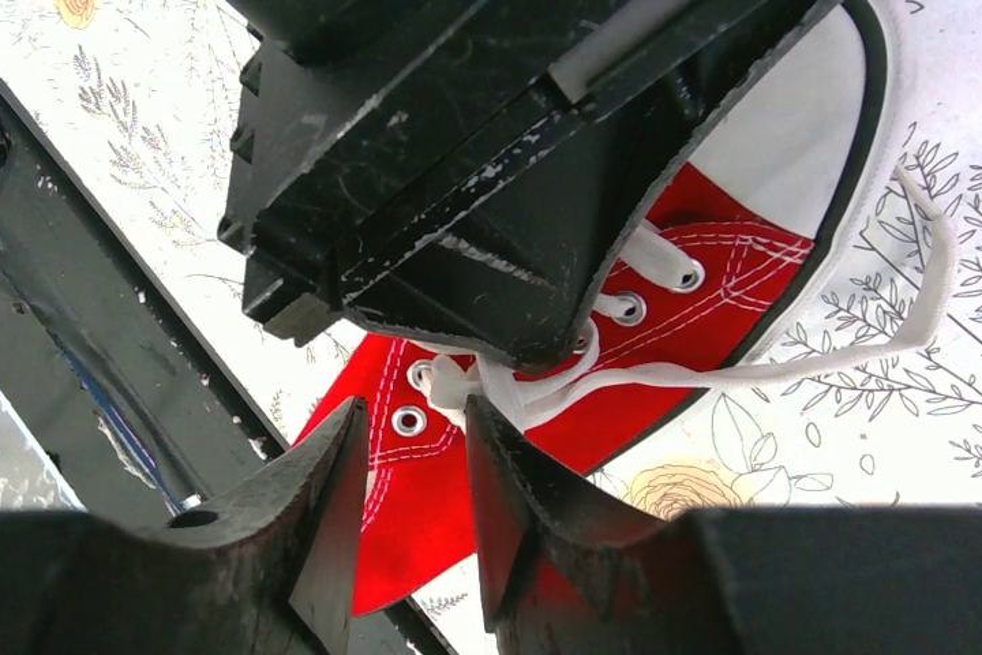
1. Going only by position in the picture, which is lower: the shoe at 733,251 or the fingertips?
In the picture, the fingertips appear lower than the shoe at 733,251.
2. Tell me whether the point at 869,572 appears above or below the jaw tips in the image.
The point at 869,572 appears below the jaw tips in the image.
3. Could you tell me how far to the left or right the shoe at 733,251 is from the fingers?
Something like 7.3 cm right.
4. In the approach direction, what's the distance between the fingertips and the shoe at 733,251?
Estimated 1.9 cm.
